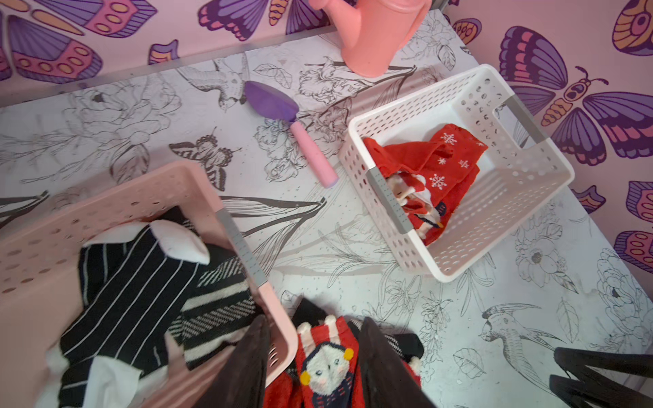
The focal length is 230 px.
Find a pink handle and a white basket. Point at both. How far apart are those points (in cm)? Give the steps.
Pink handle: at (325, 173), depth ≈ 32.5 cm
White basket: at (522, 176), depth ≈ 38.6 cm
Gap in the image plane ≈ 33.7 cm
Depth gap = 38.6 - 32.5 = 6.1 cm
Distance = sqrt(gap in the image plane^2 + depth gap^2) = sqrt(33.7^2 + 6.1^2) = 34.2 cm
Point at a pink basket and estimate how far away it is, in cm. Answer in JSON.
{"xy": [60, 235], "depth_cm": 21.1}
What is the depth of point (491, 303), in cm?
34.0
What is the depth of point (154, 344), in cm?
23.9
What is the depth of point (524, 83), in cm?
47.5
